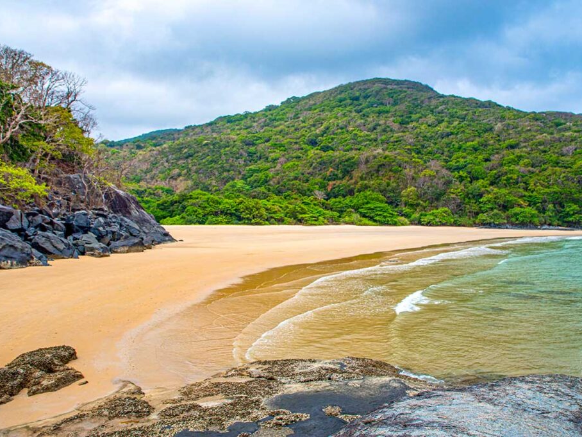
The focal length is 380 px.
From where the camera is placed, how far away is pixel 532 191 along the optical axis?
1985 inches

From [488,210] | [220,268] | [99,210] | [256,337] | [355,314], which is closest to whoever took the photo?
[256,337]

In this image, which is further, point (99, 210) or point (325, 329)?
point (99, 210)

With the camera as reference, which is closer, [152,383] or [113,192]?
[152,383]

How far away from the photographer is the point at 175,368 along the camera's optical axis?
5077mm

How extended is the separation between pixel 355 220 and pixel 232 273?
3642cm

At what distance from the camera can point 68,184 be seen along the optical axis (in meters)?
20.3

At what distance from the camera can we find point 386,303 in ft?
29.3

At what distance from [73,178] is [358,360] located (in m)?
20.4

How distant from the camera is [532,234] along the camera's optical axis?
1417 inches

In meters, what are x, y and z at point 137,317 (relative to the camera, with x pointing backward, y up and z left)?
(-7.34, -1.89, 2.93)

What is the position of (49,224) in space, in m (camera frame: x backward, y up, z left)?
(-14.86, -0.25, 9.26)

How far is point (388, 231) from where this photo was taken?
115 ft

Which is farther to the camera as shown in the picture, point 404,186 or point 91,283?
point 404,186

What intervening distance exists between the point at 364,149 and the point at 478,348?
65.0m

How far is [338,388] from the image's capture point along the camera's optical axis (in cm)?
404

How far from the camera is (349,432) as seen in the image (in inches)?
104

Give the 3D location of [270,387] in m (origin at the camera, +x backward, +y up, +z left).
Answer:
(-4.12, -1.83, 0.22)

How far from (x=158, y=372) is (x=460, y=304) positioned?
7.11m

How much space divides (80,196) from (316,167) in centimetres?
4601

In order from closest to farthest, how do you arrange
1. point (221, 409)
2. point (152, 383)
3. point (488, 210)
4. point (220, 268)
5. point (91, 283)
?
point (221, 409) → point (152, 383) → point (91, 283) → point (220, 268) → point (488, 210)

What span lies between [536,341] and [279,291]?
19.3ft

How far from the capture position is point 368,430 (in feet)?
8.48
